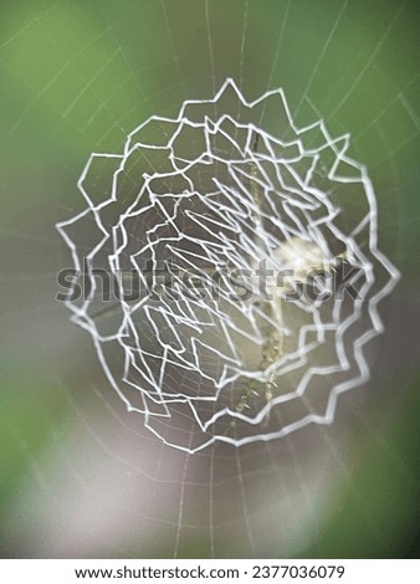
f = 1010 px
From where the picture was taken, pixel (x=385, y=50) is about 0.081 metres away.
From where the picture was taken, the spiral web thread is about 0.085 metres away.
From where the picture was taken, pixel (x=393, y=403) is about 0.083 metres away.
